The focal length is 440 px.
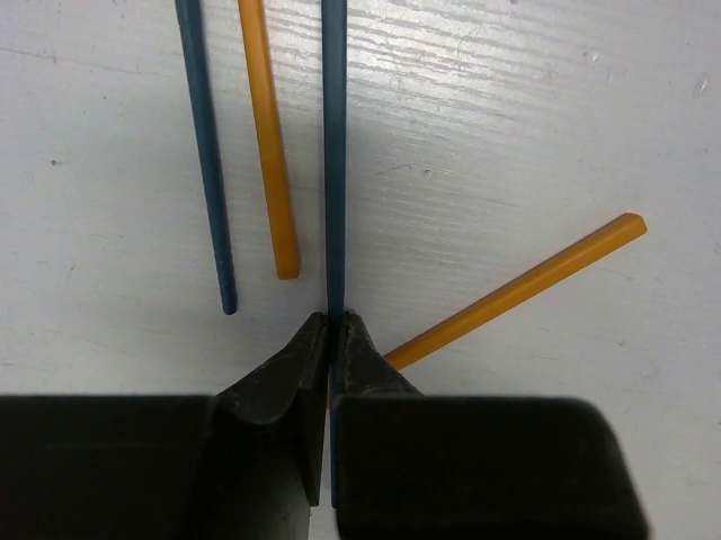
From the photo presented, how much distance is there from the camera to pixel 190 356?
15.2 centimetres

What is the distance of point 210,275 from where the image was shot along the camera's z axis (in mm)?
142

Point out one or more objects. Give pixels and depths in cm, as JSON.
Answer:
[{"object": "orange chopstick", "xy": [269, 146], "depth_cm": 12.7}]

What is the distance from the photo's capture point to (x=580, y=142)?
0.430ft

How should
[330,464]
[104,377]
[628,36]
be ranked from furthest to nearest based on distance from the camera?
[104,377]
[628,36]
[330,464]

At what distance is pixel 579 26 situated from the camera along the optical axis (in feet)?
0.396

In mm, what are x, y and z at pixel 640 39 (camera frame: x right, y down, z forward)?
(81, -66, 122)

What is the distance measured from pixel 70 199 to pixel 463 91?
12.1 cm

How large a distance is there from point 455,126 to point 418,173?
0.056 ft

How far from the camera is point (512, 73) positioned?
0.124m

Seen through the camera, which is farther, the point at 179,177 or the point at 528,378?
the point at 528,378

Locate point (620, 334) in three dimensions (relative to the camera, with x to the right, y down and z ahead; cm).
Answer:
(9.4, 2.1, 15.4)

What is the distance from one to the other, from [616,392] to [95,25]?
0.672 ft

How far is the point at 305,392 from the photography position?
8.1 cm

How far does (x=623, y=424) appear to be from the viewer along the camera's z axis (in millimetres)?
167

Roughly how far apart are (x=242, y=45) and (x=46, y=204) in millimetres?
77

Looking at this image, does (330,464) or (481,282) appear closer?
(330,464)

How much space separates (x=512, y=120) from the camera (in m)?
0.129
